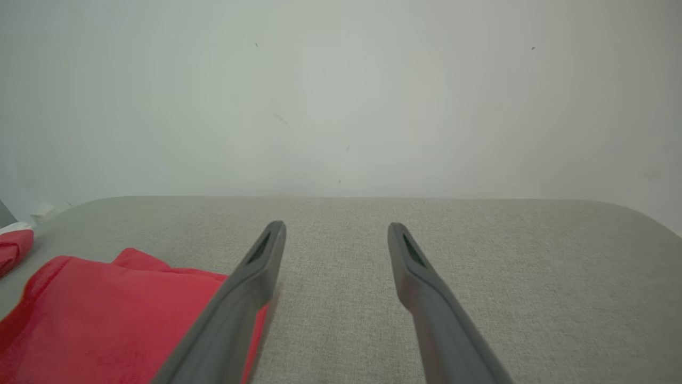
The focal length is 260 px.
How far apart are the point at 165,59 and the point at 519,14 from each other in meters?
0.755

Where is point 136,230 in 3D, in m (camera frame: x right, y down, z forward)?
(-0.309, 0.027, 0.387)

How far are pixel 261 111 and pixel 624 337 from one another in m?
0.699

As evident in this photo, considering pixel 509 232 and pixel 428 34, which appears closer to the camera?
pixel 509 232

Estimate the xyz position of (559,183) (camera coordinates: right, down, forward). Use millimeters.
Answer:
(524, -70, 610)

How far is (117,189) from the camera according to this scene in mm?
846

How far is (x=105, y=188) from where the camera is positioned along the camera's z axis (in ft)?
2.799

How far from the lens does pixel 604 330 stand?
0.673 ft

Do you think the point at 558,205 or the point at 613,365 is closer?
the point at 613,365

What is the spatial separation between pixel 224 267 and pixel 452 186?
0.569m

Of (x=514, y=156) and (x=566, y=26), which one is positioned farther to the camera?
(x=514, y=156)

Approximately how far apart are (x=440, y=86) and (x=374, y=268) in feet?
1.486

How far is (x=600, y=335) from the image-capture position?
20.2 cm

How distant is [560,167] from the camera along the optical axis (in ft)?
1.935

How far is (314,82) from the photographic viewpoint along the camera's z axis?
0.579 m

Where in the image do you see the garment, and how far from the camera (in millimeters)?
[123, 309], 197 millimeters

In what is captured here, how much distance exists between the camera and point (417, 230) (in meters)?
0.332

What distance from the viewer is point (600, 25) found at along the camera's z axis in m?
0.440
